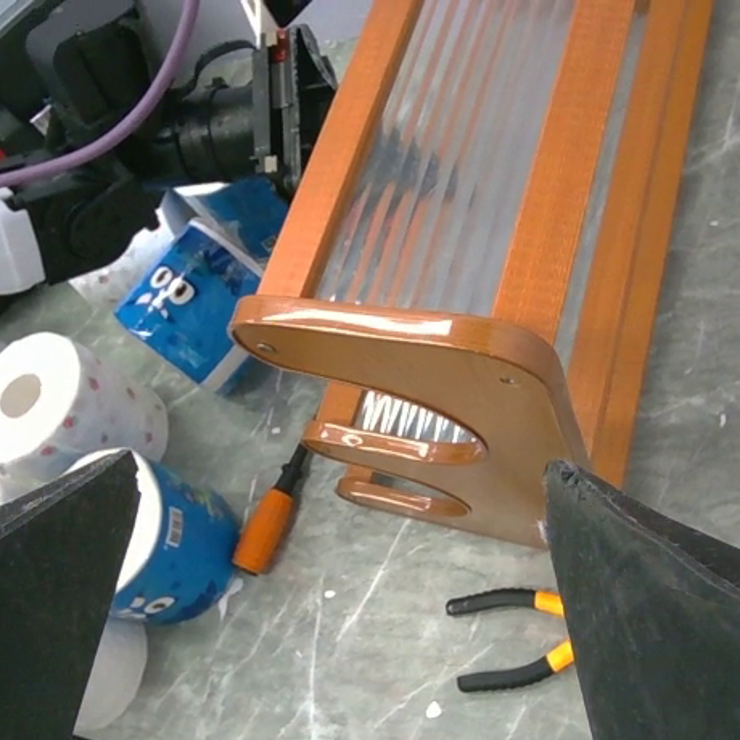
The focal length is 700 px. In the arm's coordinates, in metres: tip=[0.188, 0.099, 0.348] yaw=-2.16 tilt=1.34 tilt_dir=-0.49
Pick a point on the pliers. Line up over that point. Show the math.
Pliers: at (497, 599)
Where the gripper would land: (567, 634)
Offset right in the image ≈ -0.040 m
Offset up in the image ≈ 0.022 m
Image right, in the arm's axes = (cos(yaw), sin(yaw)) = (cos(-2.16), sin(-2.16)) = (-0.556, -0.831)
Image up, in the arm's axes = (-sin(yaw), cos(yaw)) = (0.831, -0.556)
Move = offset right × image right + offset up × image up = -0.040 × (-0.556, -0.831) + 0.022 × (0.831, -0.556) = (0.041, 0.021) m
New position = tip + move = (0.188, 0.099) + (0.041, 0.021) = (0.229, 0.120) m
Distance to move = √(0.041² + 0.021²) = 0.046 m
Lined up already (within 0.02 m)? 0.046 ≥ 0.02, so no
